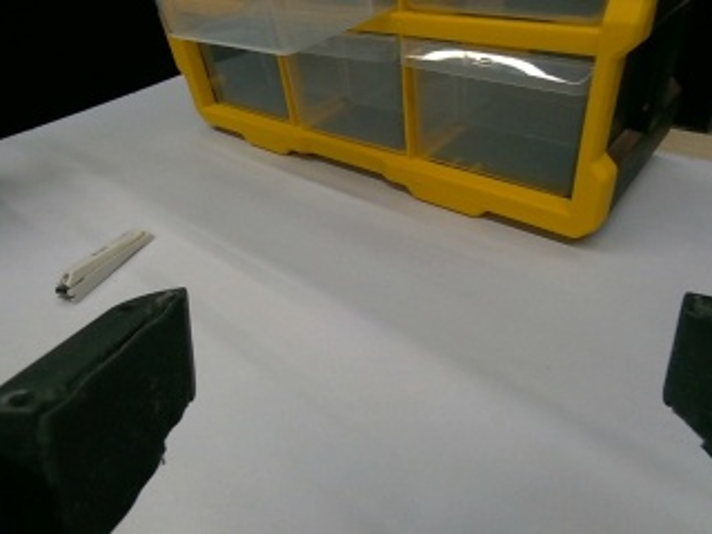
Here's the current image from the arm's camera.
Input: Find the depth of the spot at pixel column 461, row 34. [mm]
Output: 263 millimetres.
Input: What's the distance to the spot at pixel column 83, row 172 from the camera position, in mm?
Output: 459 millimetres.
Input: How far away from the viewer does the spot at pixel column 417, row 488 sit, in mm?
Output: 186 millimetres.
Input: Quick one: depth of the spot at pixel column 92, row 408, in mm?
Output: 63 millimetres.
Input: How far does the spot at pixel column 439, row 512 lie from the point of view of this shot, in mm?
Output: 177 millimetres.
